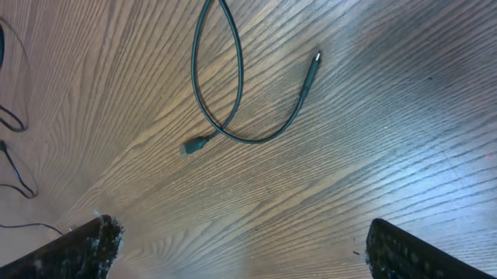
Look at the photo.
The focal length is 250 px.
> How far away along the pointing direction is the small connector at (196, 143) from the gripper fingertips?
Approximately 21.0 cm.
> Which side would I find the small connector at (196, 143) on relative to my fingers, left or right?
Left.
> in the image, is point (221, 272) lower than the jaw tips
Yes.
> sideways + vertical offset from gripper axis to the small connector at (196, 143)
Left by 6.4 cm, down by 6.5 cm.
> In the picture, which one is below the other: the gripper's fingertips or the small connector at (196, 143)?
The gripper's fingertips.
